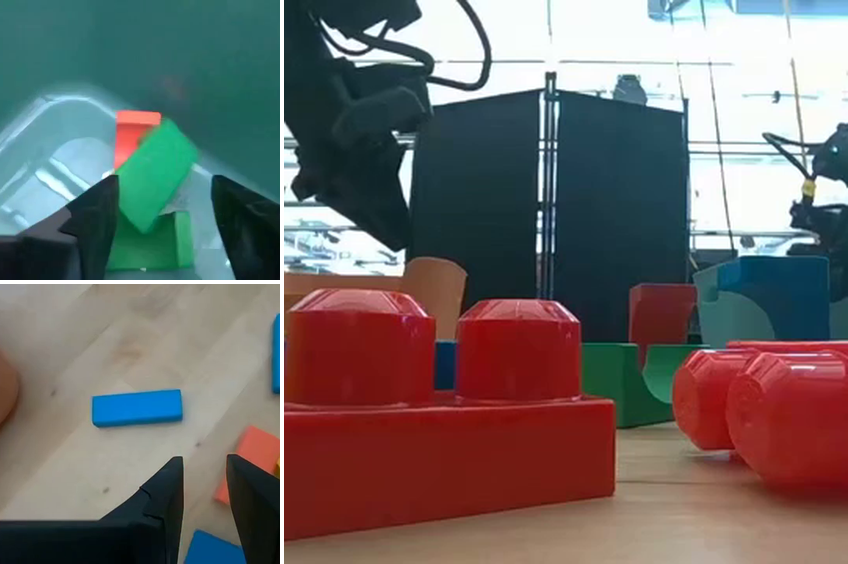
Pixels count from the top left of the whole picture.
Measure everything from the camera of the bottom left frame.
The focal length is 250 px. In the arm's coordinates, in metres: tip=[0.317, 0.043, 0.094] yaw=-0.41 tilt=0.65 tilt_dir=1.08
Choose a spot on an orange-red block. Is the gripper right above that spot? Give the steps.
Orange-red block: at (260, 448)
Where the gripper would land: (184, 486)
Gap right in the picture ≈ 0.055 m
Gap up in the picture ≈ 0.026 m
Picture right, in the arm's axes = (cos(yaw), sin(yaw)) = (cos(-0.41), sin(-0.41)) = (0.917, -0.399)
Picture up, in the arm's axes = (-sin(yaw), cos(yaw)) = (0.399, 0.917)
Move = gap right × picture right + gap up × picture up = 0.055 × (0.917, -0.399) + 0.026 × (0.399, 0.917) = (0.061, 0.002) m
New position = tip + move = (0.317, 0.043) + (0.061, 0.002) = (0.378, 0.045) m
Distance to move = √(0.061² + 0.002²) = 0.061 m
Lined up (within 0.02 m)? 0.061 ≥ 0.02, so no
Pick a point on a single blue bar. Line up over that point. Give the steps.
Single blue bar: at (137, 408)
Where the gripper would land: (184, 486)
Gap right in the picture ≈ -0.039 m
Gap up in the picture ≈ 0.063 m
Picture right, in the arm's axes = (cos(yaw), sin(yaw)) = (cos(-0.41), sin(-0.41)) = (0.917, -0.399)
Picture up, in the arm's axes = (-sin(yaw), cos(yaw)) = (0.399, 0.917)
Move = gap right × picture right + gap up × picture up = -0.039 × (0.917, -0.399) + 0.063 × (0.399, 0.917) = (-0.011, 0.073) m
New position = tip + move = (0.317, 0.043) + (-0.011, 0.073) = (0.306, 0.116) m
Distance to move = √((-0.011)² + 0.073²) = 0.074 m
Lined up already (within 0.02 m)? 0.074 ≥ 0.02, so no
